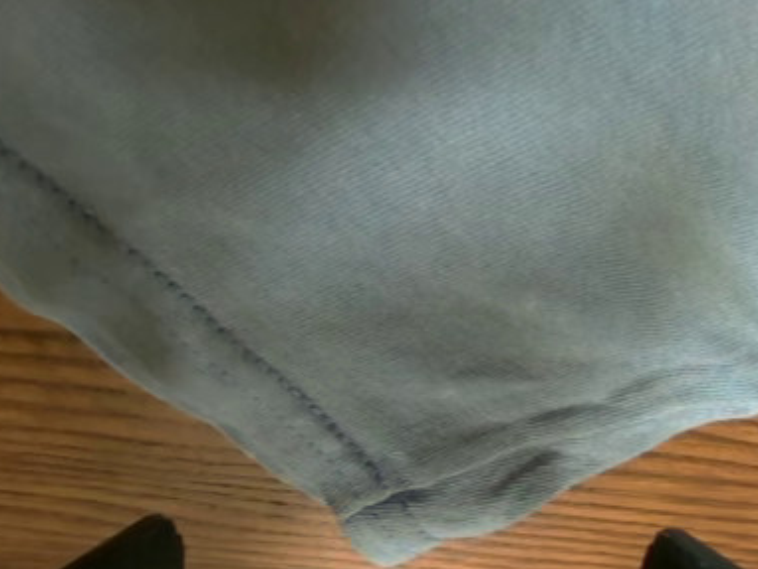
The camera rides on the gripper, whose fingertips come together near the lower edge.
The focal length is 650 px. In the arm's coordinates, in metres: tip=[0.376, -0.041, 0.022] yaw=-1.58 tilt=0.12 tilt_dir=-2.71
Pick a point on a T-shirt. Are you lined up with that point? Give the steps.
T-shirt: pixel (479, 221)
Where the gripper would land: (404, 418)
Gap right in the picture ≈ 0.011 m
Gap up in the picture ≈ 0.040 m
Picture right, in the arm's axes = (cos(yaw), sin(yaw)) = (cos(-1.58), sin(-1.58)) = (-0.009, -1.000)
Picture up, in the arm's axes = (-sin(yaw), cos(yaw)) = (1.000, -0.009)
Move = gap right × picture right + gap up × picture up = 0.011 × (-0.009, -1.000) + 0.040 × (1.000, -0.009) = (0.040, -0.011) m
Goal = tip + move = (0.376, -0.041) + (0.040, -0.011) = (0.416, -0.052) m
Length of the move = √(0.040² + (-0.011)²) = 0.041 m
Lined up (within 0.02 m)? 0.041 ≥ 0.02, so no
